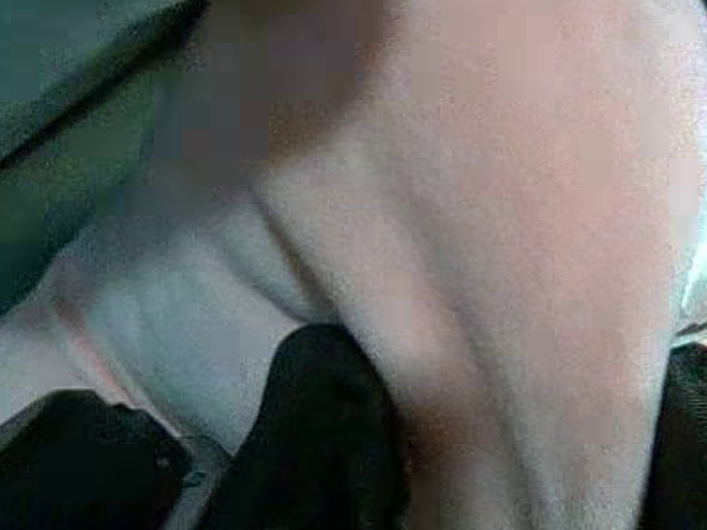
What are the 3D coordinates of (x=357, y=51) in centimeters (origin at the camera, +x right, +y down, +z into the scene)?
(0.1, -2.2, 7.6)

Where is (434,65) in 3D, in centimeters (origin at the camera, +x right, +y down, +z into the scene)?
(0.8, -2.0, 7.1)

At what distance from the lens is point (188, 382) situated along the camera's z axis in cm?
11.7

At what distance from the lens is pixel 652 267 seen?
0.07 m

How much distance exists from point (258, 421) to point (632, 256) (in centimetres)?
4.0

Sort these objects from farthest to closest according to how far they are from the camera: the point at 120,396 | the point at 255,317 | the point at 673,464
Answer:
the point at 120,396, the point at 255,317, the point at 673,464

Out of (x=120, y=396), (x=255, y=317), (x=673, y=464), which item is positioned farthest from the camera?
(x=120, y=396)

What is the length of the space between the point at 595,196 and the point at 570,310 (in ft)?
0.04

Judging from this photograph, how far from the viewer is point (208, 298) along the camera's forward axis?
108 mm

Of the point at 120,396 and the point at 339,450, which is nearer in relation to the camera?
the point at 339,450

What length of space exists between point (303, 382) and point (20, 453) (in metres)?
0.05

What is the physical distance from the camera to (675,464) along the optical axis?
6.4cm

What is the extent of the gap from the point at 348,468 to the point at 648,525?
0.095 ft

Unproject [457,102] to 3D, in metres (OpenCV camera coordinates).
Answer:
(0.010, -0.016, 0.071)

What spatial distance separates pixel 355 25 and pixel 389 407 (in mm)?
40

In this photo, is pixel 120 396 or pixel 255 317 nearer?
pixel 255 317

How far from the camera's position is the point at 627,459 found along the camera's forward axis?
6.4 centimetres

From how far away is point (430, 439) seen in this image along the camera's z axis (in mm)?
78

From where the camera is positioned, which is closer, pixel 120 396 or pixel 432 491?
pixel 432 491

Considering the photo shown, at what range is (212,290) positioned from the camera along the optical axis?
107 millimetres

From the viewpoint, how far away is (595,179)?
6.6cm

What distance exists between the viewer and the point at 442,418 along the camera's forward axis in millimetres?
77
